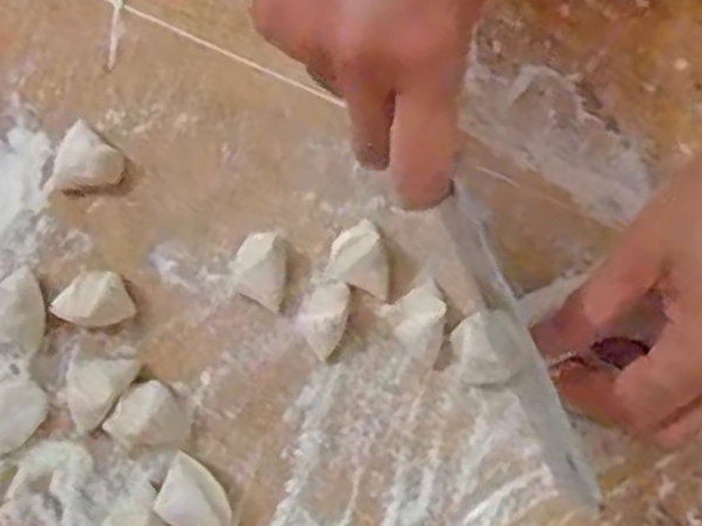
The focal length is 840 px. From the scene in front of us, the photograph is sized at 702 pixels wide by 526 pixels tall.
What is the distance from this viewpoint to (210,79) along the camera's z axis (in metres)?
0.39

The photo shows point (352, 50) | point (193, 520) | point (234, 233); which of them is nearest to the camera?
point (352, 50)

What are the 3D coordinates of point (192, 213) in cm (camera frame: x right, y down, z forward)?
(-7.2, -2.2, 37.9)

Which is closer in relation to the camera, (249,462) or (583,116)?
(249,462)

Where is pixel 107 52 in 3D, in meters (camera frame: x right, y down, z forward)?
(-0.114, -0.098, 0.390)

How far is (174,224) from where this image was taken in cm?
37.8

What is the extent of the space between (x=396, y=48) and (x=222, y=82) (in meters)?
0.15

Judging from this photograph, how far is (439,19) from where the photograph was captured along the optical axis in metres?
0.26

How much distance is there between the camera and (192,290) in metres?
0.37

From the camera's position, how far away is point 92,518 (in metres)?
0.35

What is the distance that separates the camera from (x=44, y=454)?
355mm

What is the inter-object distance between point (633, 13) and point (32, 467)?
0.35 metres

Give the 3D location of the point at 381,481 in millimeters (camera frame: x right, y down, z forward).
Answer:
(13, 93, 361)

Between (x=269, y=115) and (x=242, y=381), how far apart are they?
12.3cm

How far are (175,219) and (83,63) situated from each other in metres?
0.09

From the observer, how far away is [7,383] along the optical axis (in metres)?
0.36

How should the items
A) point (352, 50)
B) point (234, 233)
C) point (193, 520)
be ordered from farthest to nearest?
point (234, 233) > point (193, 520) > point (352, 50)

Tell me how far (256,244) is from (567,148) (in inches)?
6.00

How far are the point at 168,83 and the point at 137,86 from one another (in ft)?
0.05

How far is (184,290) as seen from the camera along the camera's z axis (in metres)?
0.37

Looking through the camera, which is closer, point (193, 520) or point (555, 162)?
point (193, 520)

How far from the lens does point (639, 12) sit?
412 millimetres
